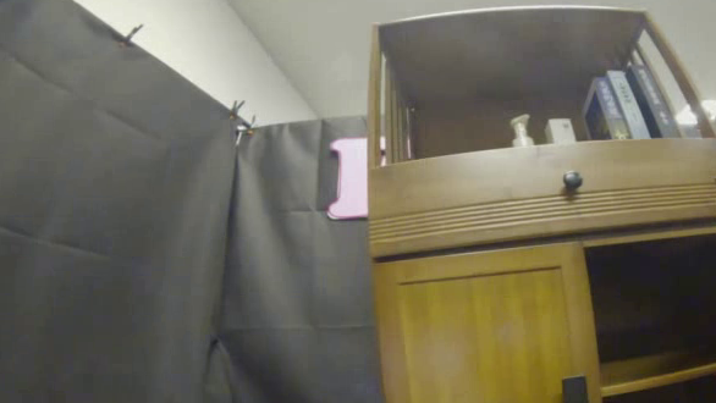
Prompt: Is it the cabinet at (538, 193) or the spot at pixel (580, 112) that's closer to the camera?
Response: cabinet at (538, 193)

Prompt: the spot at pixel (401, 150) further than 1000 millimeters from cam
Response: No

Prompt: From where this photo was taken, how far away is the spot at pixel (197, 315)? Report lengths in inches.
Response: 39.2

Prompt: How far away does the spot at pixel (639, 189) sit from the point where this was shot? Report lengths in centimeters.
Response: 43.2

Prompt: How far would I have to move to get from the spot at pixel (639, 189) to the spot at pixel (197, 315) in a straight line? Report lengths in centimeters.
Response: 107.9

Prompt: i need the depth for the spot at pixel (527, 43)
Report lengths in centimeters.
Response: 79.0

